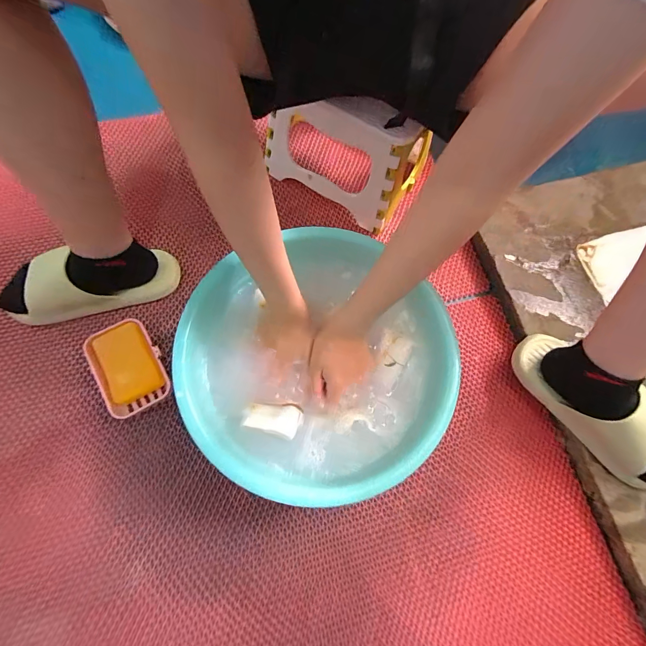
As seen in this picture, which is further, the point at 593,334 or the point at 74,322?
the point at 74,322

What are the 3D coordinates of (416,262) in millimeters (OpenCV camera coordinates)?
(89, -57, 333)

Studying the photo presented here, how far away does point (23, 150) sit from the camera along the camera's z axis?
1.091 feet

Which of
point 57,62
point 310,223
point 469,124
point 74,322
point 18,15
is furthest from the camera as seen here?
point 310,223

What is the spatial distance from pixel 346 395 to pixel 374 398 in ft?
0.115

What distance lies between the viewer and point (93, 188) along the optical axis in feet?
1.324

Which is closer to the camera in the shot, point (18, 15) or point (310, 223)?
point (18, 15)

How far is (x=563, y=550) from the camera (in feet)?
1.585

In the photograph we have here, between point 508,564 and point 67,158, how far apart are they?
2.410 feet

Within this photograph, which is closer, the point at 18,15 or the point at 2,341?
the point at 18,15

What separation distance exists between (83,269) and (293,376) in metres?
0.323

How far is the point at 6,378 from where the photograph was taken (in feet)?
1.622

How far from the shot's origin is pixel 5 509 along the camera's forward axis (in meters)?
0.446

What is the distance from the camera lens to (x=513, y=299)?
22.30 inches

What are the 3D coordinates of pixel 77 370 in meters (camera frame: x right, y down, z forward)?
(-0.354, 0.069, 0.507)

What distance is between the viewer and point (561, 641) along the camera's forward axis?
45.0cm

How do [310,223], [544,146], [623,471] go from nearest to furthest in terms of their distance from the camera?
[544,146] → [623,471] → [310,223]

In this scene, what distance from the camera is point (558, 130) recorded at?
23.2 cm

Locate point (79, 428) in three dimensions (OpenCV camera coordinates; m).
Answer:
(-0.333, 0.145, 0.481)

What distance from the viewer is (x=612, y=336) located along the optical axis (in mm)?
392

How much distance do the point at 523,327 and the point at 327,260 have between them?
1.074 feet

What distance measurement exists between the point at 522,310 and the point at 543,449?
213mm

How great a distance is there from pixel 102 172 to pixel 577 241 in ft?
2.344
